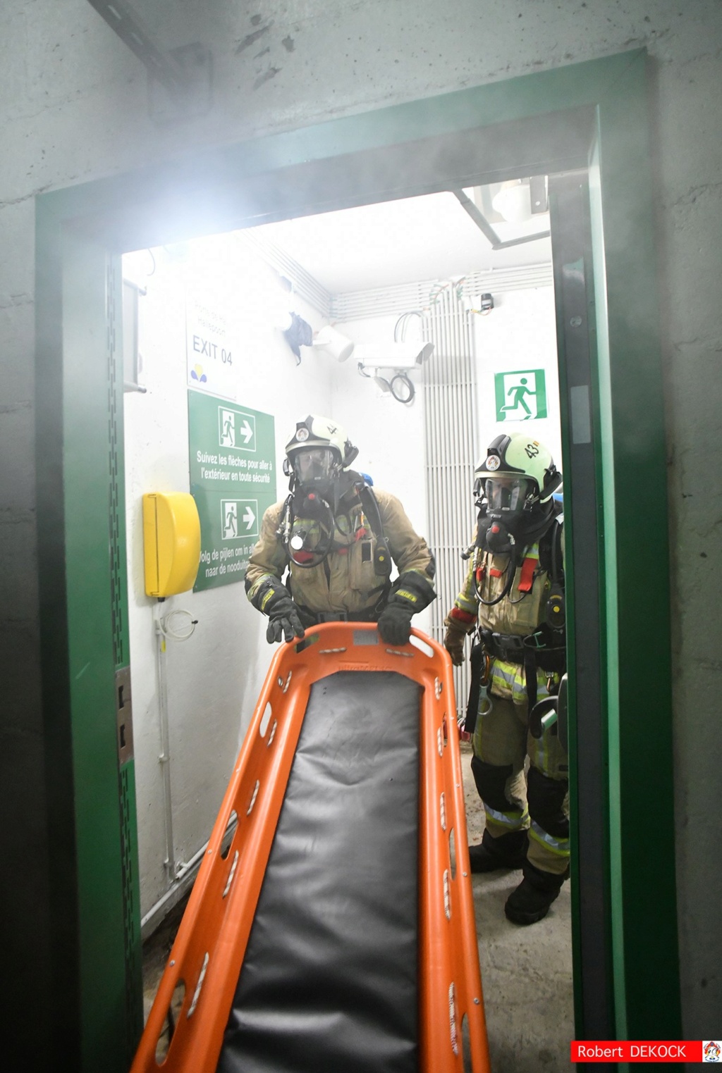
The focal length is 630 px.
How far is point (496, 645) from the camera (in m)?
2.298
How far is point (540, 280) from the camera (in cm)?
335.6
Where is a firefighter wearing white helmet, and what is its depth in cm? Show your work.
Position in the image: (517, 668)
Edges: (508, 437), (521, 922)
Span in pixels = sqrt((521 - 508)^2 + (922 - 437)^2) = 485 px
Physical span: about 174.1 cm
Depth = focal length * physical span / span in pixels = 630 * 174.1 / 485 = 226.2 cm
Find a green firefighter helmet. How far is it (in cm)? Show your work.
Position in the image: (516, 472)
Edges: (474, 476), (555, 468)
Span in pixels = sqrt((555 - 474)^2 + (476 - 468)^2) = 81 px
Physical span: about 29.7 cm
Depth = focal length * physical span / span in pixels = 630 * 29.7 / 81 = 231.0 cm
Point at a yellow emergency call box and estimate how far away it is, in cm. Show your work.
Position in the image: (170, 542)
Edges: (170, 596), (171, 492)
Span in pixels = sqrt((171 - 170)^2 + (596 - 492)^2) = 104 px
Physical span: about 34.9 cm
Depth = focal length * physical span / span in pixels = 630 * 34.9 / 104 = 211.4 cm
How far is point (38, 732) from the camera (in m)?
1.263
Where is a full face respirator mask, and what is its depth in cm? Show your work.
Position in the image: (506, 511)
Edges: (503, 554), (510, 475)
Span in pixels = sqrt((510 - 503)^2 + (554 - 475)^2) = 79 px
Physical span: about 28.0 cm
Depth = focal length * physical span / span in pixels = 630 * 28.0 / 79 = 223.3 cm
